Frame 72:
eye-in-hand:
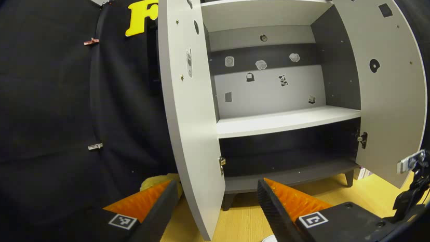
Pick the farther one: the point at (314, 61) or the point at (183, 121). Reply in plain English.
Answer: The point at (314, 61) lies farther out.
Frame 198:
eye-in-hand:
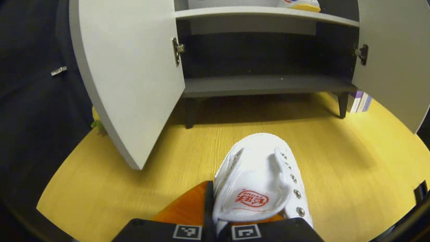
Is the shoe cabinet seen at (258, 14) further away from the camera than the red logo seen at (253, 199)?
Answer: yes
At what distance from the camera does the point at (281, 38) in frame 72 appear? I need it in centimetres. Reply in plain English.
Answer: Somewhere near 61.0 centimetres.
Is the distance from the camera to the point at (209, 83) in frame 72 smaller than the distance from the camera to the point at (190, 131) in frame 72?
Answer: no
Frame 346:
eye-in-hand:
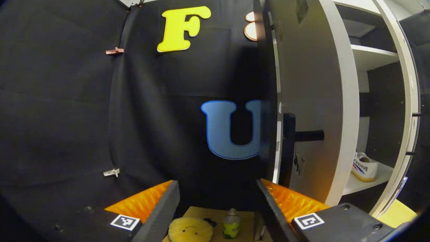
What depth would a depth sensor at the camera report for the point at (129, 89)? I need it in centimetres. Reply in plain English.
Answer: Around 78.3 centimetres.
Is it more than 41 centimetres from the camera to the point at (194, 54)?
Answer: yes
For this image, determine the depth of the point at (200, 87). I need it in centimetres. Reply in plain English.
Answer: About 78.0 centimetres from the camera.
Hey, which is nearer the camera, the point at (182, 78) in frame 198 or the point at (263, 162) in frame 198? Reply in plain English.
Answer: The point at (263, 162) in frame 198.
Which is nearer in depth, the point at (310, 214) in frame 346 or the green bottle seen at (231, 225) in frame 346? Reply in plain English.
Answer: The point at (310, 214) in frame 346 is closer.
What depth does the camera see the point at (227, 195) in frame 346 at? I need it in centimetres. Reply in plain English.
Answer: 82.1 centimetres, roughly.
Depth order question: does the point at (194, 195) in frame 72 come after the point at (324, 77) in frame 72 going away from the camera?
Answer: no
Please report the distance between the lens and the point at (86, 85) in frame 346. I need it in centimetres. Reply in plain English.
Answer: About 57.5 centimetres.
